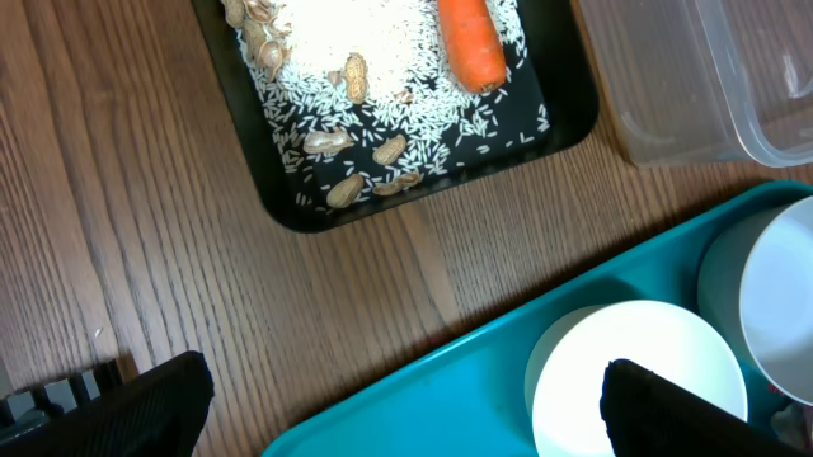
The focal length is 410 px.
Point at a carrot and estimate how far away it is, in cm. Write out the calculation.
Position in the image: (466, 26)
Opposite edges: (446, 50), (498, 37)
Apparent size = sqrt((498 - 446)^2 + (50 - 37)^2) = 54 px
Real size: about 2.9 cm
Depth = focal length * real size / apparent size = 410 * 2.9 / 54 = 22.0 cm
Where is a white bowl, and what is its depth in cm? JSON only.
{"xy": [648, 331], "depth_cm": 22.2}
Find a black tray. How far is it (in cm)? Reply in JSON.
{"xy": [557, 56], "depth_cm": 23.9}
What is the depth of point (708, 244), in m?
0.266
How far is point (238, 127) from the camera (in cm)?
20.5
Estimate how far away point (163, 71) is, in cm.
24.2
